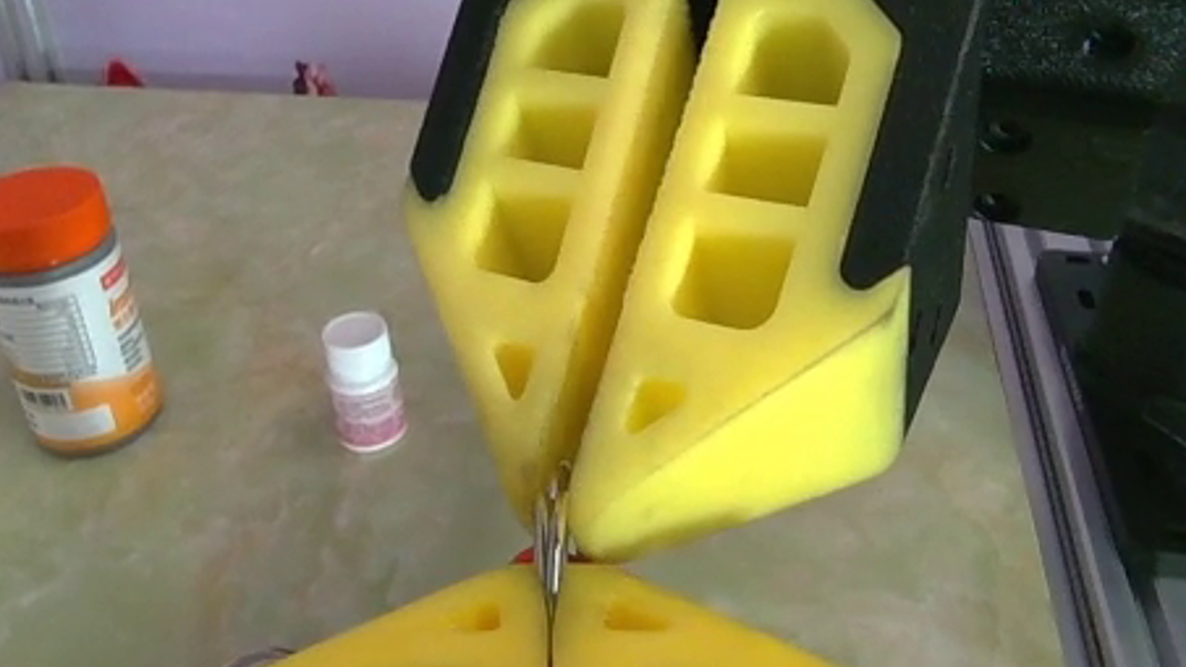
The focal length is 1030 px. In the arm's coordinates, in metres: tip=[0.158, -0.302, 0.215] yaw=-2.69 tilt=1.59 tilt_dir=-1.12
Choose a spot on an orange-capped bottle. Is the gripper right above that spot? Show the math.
Orange-capped bottle: at (56, 309)
Where the gripper would land: (551, 559)
Gap right in the picture: about -0.195 m
Gap up in the picture: about 0.251 m
Picture right, in the arm's axes = (cos(yaw), sin(yaw)) = (cos(-2.69), sin(-2.69)) = (-0.900, -0.436)
Picture up, in the arm's axes = (-sin(yaw), cos(yaw)) = (0.436, -0.900)
Move = gap right * picture right + gap up * picture up = -0.195 * (-0.900, -0.436) + 0.251 * (0.436, -0.900) = (0.285, -0.141) m
New position = tip + move = (0.158, -0.302) + (0.285, -0.141) = (0.443, -0.443) m
Distance to move = sqrt(0.285^2 + (-0.141)^2) = 0.318 m
Lined up (within 0.02 m)? 0.318 >= 0.02, so no
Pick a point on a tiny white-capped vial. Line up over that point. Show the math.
Tiny white-capped vial: at (365, 385)
Where the gripper would land: (551, 559)
Gap right in the picture: about -0.085 m
Gap up in the picture: about 0.253 m
Picture right, in the arm's axes = (cos(yaw), sin(yaw)) = (cos(-2.69), sin(-2.69)) = (-0.900, -0.436)
Picture up, in the arm's axes = (-sin(yaw), cos(yaw)) = (0.436, -0.900)
Move = gap right * picture right + gap up * picture up = -0.085 * (-0.900, -0.436) + 0.253 * (0.436, -0.900) = (0.187, -0.191) m
New position = tip + move = (0.158, -0.302) + (0.187, -0.191) = (0.345, -0.493) m
Distance to move = sqrt(0.187^2 + (-0.191)^2) = 0.267 m
Lined up already (within 0.02 m)? 0.267 >= 0.02, so no
